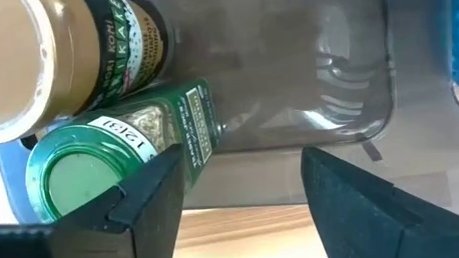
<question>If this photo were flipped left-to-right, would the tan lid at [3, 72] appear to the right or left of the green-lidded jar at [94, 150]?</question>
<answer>right</answer>
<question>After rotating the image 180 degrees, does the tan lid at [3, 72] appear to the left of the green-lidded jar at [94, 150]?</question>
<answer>no</answer>
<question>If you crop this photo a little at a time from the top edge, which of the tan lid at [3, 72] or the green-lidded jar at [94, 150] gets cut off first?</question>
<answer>the tan lid</answer>
